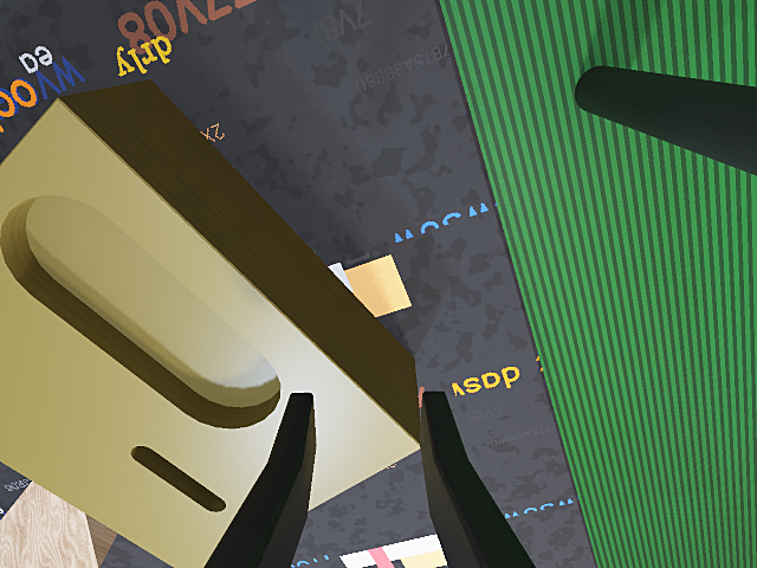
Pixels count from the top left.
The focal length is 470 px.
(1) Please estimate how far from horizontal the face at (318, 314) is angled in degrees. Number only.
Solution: 90
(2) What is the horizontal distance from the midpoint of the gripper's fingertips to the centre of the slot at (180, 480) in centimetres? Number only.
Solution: 10.3
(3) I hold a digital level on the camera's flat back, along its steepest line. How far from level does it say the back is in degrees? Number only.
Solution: 28
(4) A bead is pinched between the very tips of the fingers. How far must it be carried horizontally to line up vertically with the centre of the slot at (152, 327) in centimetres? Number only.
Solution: 7.9
